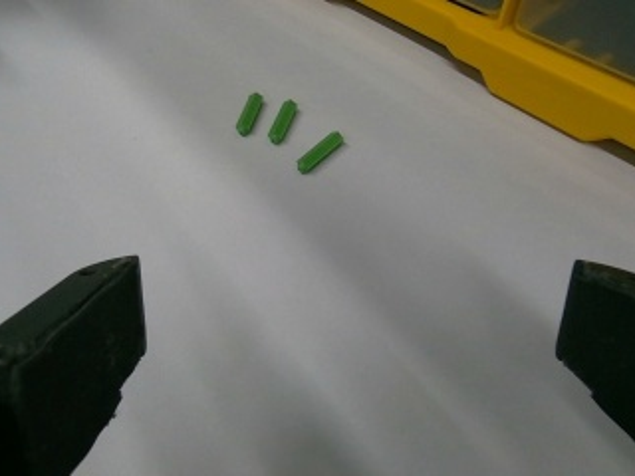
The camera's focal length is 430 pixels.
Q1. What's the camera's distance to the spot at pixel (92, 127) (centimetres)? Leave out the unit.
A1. 20.8

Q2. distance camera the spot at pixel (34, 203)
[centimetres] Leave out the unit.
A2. 18.1

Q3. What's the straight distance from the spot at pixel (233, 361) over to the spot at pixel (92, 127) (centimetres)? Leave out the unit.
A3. 14.4

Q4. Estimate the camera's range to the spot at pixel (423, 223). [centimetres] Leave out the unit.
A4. 16.7

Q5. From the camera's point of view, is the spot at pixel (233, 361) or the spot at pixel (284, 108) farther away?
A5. spot at pixel (284, 108)

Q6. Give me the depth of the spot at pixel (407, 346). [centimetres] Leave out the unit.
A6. 13.9

